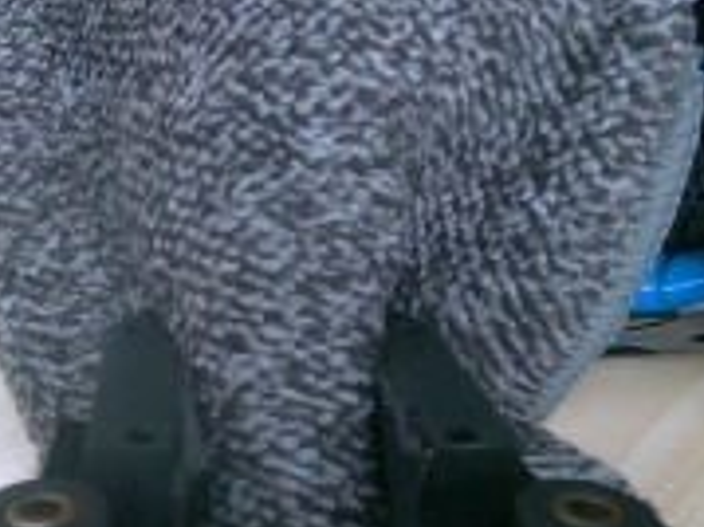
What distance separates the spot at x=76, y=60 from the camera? I'd estimate 9.6 centimeters.
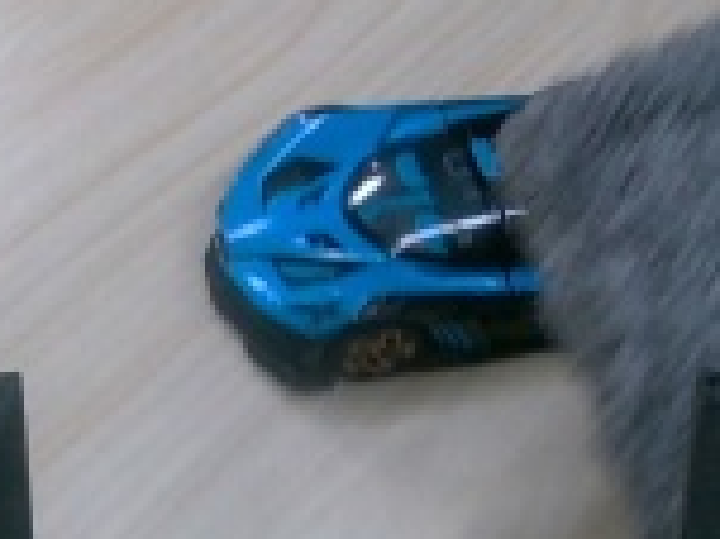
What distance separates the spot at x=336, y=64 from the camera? I'd estimate 31.0 centimeters.
